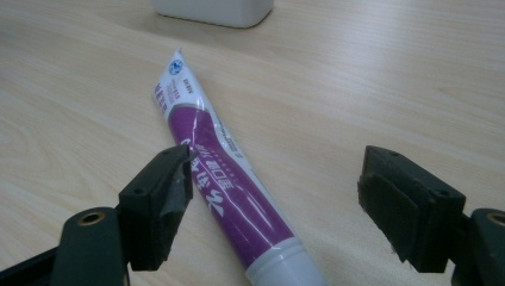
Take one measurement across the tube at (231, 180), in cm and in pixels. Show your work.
Real span ≈ 3.2 cm
Edges: (203, 198), (251, 168)
Apparent span = sqrt((251 - 203)^2 + (198 - 168)^2) = 57 px
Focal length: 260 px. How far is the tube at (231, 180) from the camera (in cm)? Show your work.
Depth = focal length * real span / apparent span = 260 * 3.2 / 57 = 14.6 cm
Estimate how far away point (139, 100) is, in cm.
22.5
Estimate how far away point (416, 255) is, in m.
0.07
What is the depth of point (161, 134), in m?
0.20
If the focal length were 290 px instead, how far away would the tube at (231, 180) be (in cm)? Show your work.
Depth = focal length * real span / apparent span = 290 * 3.2 / 57 = 16.3 cm
